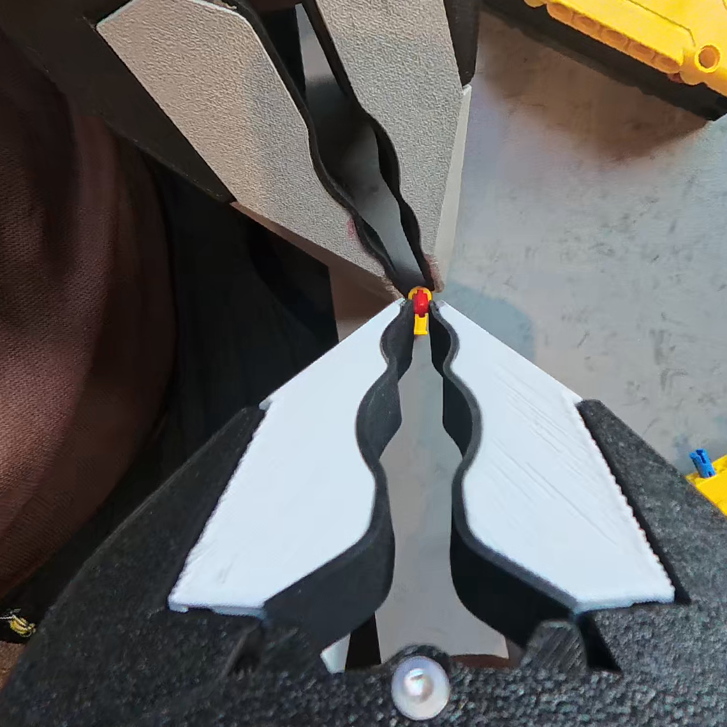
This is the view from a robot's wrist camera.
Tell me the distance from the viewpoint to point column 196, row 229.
274 mm
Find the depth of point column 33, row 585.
295 mm
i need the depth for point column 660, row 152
157 mm
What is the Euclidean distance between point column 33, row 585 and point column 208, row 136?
281 mm
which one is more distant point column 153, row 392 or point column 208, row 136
point column 153, row 392
